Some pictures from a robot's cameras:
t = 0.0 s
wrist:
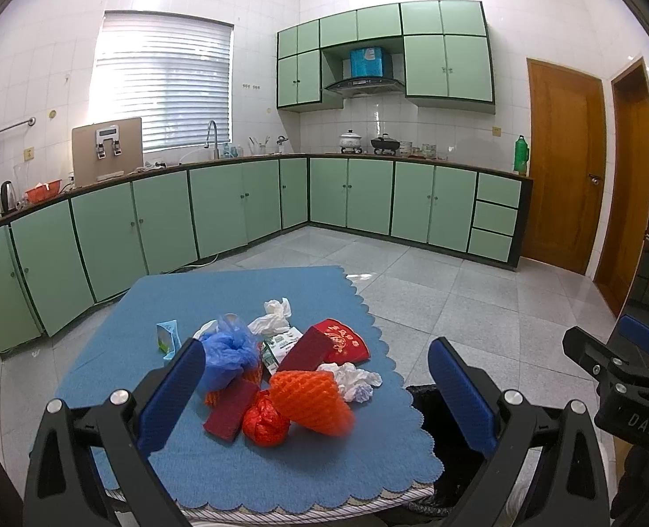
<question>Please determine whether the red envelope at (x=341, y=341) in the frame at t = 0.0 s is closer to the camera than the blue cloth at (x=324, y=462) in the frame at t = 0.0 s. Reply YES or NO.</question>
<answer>NO.</answer>
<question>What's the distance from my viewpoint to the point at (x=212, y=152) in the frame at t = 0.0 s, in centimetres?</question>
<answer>Around 222.9 cm.</answer>
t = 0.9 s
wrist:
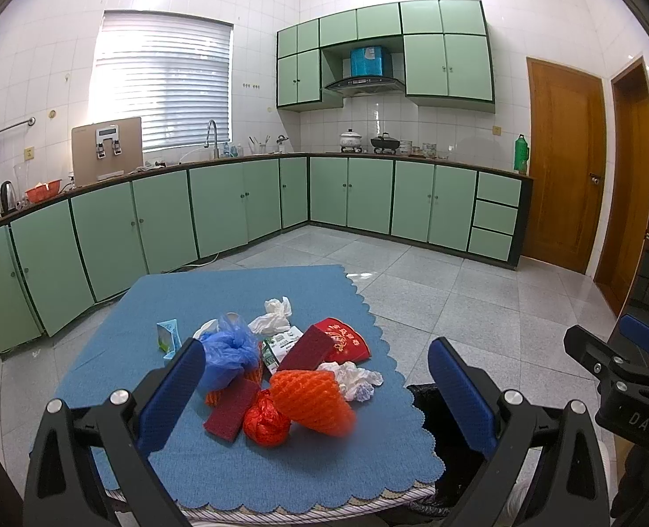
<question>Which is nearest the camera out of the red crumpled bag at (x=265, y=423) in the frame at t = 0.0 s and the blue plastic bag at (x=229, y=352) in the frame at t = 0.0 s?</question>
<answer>The red crumpled bag.</answer>
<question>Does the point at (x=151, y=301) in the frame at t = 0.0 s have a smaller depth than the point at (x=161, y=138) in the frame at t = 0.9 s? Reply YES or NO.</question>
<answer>YES.</answer>
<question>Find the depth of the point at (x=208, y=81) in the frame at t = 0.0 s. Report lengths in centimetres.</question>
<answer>Around 201.0 cm.</answer>
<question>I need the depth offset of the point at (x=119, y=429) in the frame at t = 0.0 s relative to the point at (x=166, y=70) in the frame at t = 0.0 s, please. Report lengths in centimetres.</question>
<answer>Around -157.9 cm.</answer>
